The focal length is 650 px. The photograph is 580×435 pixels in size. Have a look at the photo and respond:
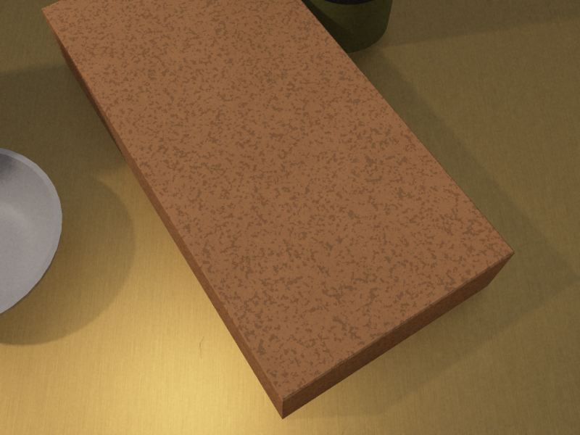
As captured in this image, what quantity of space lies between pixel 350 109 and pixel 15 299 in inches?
7.06

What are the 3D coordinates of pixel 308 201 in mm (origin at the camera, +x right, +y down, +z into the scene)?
(8, -7, 298)

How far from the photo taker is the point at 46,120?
36.9 centimetres

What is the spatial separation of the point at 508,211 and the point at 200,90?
173mm

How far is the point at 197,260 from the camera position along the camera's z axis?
0.935ft

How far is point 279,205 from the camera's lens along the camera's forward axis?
29.7 centimetres

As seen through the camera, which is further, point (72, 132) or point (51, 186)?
point (72, 132)

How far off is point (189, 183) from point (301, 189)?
0.052 m

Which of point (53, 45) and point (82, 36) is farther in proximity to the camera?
point (53, 45)

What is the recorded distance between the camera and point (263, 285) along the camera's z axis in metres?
0.280

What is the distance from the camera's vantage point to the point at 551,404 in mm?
303

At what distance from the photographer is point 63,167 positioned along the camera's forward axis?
0.356 meters

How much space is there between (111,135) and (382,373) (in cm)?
19.1

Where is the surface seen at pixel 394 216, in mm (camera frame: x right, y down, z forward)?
(47, 0, 296)

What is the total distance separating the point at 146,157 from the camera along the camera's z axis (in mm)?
307

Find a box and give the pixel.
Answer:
(280, 180)

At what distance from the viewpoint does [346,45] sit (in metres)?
0.387

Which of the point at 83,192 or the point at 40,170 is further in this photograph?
the point at 83,192
